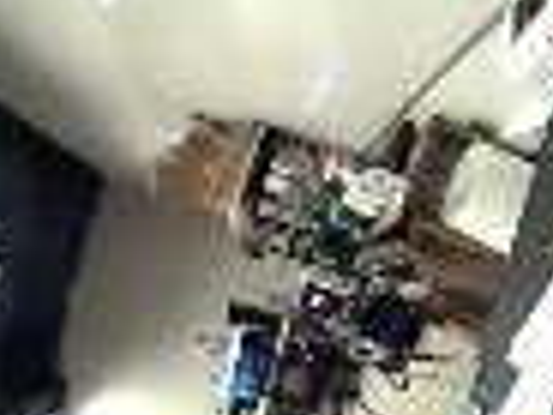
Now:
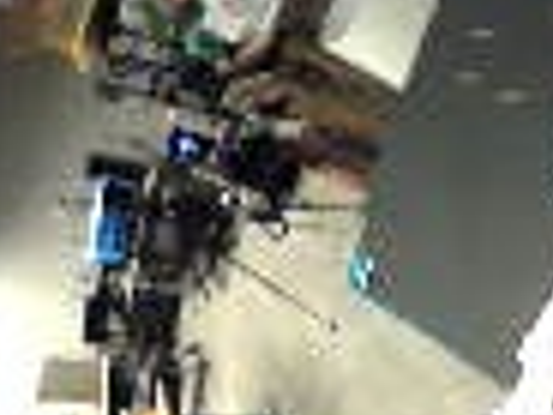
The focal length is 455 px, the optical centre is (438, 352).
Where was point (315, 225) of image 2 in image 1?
[435, 375]
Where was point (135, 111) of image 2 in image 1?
[275, 268]
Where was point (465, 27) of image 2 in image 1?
[550, 208]
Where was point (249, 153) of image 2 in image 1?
[376, 309]
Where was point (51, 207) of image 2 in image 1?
[191, 347]
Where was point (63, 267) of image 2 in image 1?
[198, 401]
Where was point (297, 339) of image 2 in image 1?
out of view
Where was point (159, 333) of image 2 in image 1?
out of view
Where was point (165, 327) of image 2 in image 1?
out of view
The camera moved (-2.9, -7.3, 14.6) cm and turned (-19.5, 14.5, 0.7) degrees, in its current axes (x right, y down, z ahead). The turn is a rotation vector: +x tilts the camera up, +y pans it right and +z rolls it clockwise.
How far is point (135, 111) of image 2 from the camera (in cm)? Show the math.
Same point in image 1: (275, 268)
Lens distortion: too large to triangulate
Depth ≈ 422.4 cm
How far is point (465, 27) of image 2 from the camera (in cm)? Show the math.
Same point in image 1: (550, 208)
Lens distortion: too large to triangulate
Depth ≈ 53.7 cm
